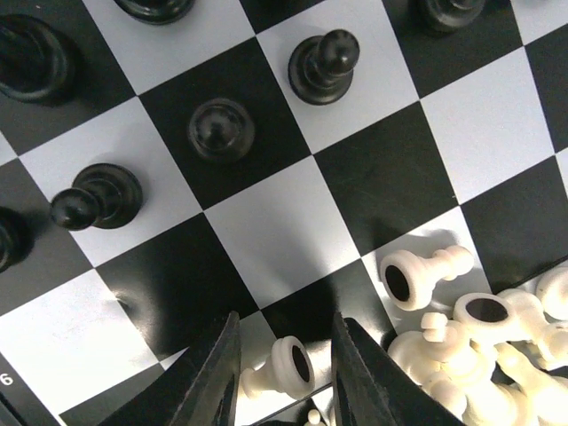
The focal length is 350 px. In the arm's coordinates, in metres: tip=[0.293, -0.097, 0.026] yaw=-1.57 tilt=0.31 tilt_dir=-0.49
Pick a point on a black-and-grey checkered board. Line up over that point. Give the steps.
Black-and-grey checkered board: pixel (440, 151)
Going straight down, the gripper lands at: (287, 336)
Offset right in the picture ≈ 0.042 m
Offset up in the picture ≈ 0.051 m
Picture right, in the arm's axes = (cos(yaw), sin(yaw)) = (cos(-1.57), sin(-1.57)) = (0.001, -1.000)
Picture up, in the arm's axes = (-sin(yaw), cos(yaw)) = (1.000, 0.001)
Move = offset right * picture right + offset up * picture up = 0.042 * (0.001, -1.000) + 0.051 * (1.000, 0.001) = (0.051, -0.042) m
Goal = tip + move = (0.293, -0.097) + (0.051, -0.042) = (0.344, -0.139) m
Distance to move = sqrt(0.051^2 + (-0.042)^2) = 0.066 m
Lined up to begin with (within 0.02 m)? 0.066 >= 0.02, so no
